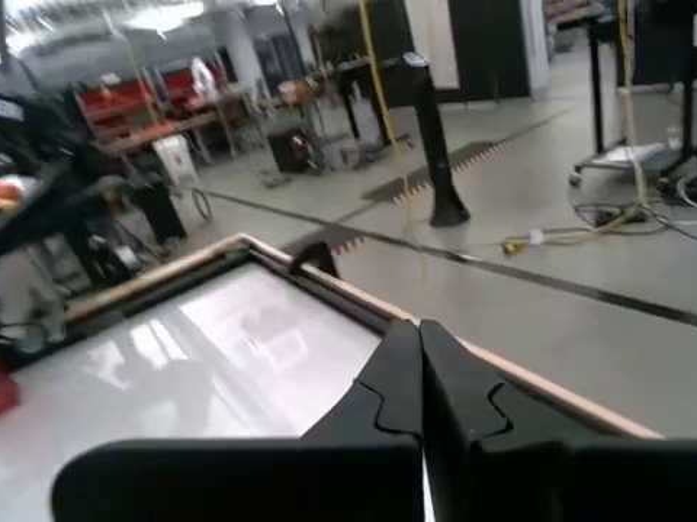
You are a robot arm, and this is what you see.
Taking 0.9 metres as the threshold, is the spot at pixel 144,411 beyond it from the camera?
no
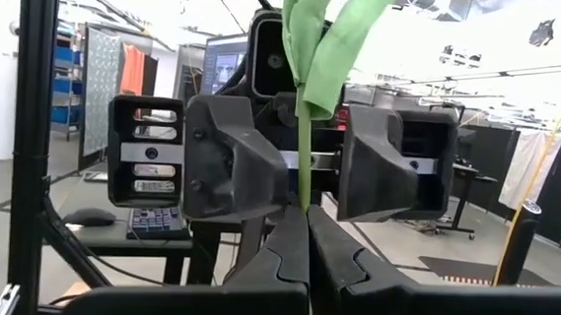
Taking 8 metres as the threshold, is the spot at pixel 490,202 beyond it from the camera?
no
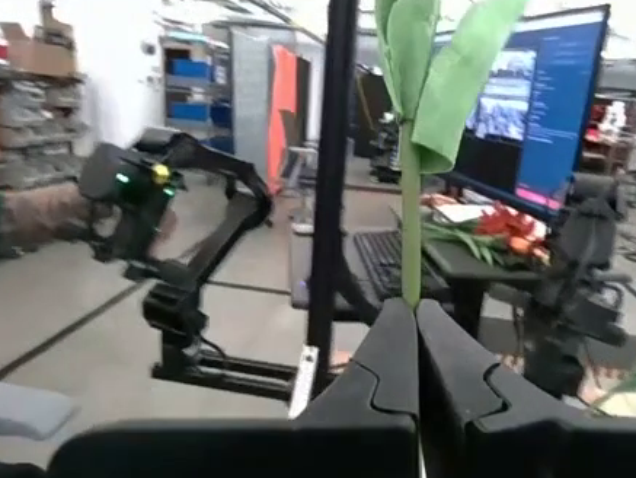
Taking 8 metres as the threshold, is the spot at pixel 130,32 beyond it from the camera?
no
